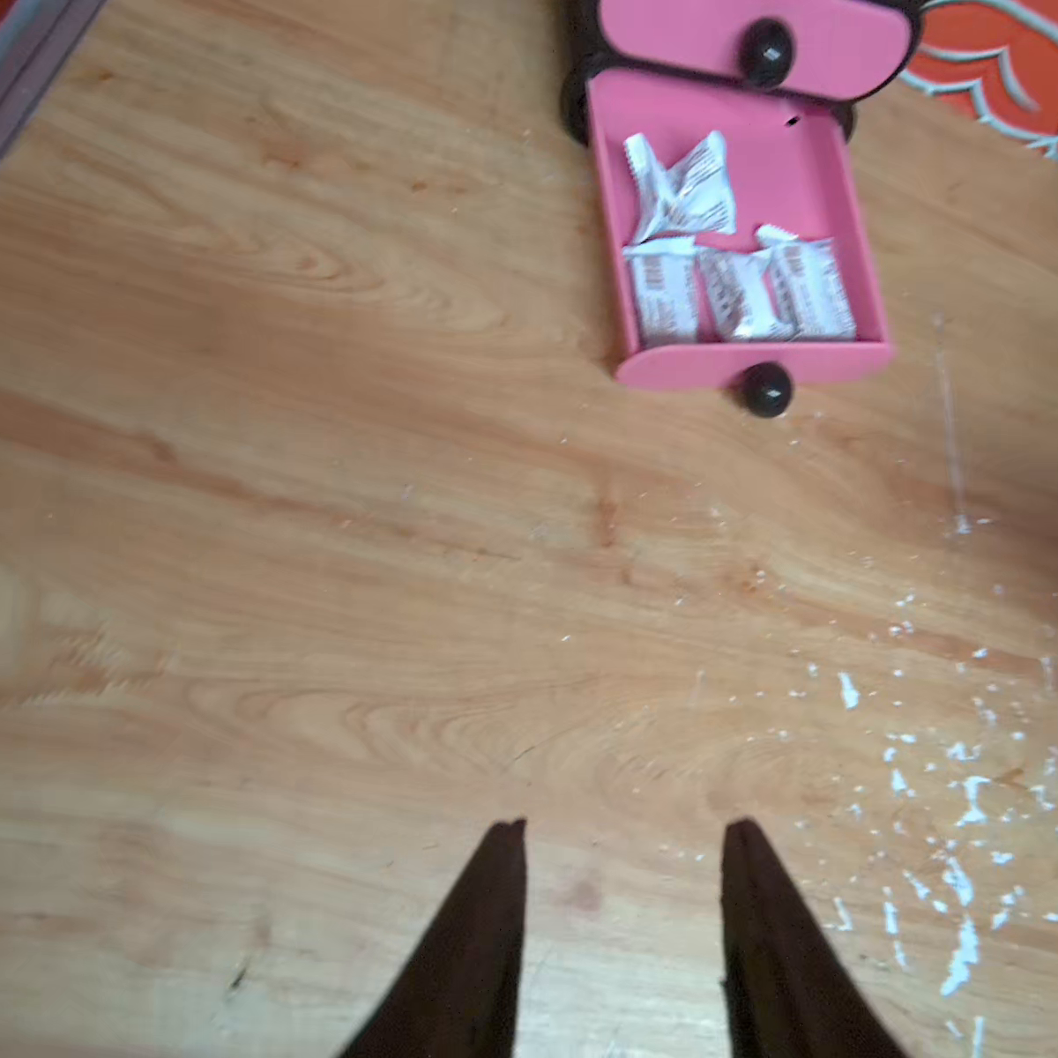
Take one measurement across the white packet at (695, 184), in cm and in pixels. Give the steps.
Physical size ≈ 5.8 cm
Edges: (637, 188), (728, 182)
Apparent size = √((728 - 637)² + (188 - 182)²) = 91 px
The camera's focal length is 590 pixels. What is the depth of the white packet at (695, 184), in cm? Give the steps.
Distance from the camera = focal length · physical size / apparent size = 590 · 5.8 / 91 = 37.6 cm
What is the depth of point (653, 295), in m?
0.34
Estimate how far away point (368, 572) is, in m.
0.28
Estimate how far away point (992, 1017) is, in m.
0.31
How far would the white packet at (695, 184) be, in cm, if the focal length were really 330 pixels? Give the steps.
Distance from the camera = focal length · physical size / apparent size = 330 · 5.8 / 91 = 21.0 cm
